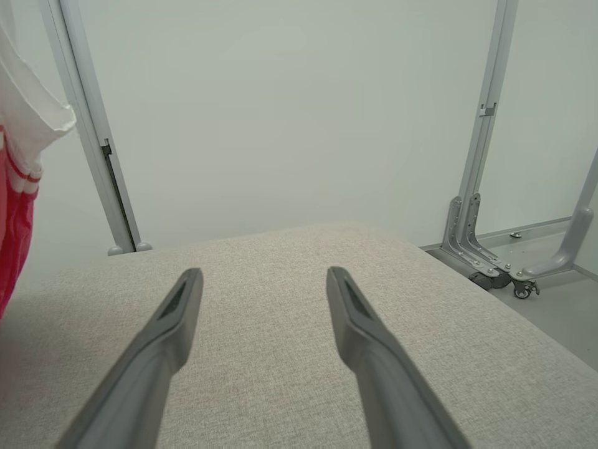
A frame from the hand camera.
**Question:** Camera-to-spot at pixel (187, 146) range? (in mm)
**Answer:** 740

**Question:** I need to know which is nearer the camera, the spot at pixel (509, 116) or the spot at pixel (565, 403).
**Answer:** spot at pixel (565, 403)

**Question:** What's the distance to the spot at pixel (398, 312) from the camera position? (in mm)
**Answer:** 320

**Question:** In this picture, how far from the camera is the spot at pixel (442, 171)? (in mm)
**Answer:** 1014

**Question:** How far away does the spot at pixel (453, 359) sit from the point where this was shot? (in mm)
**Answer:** 266

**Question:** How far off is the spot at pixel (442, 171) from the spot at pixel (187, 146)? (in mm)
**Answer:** 762

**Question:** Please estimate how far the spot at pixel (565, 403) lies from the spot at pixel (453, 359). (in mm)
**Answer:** 78

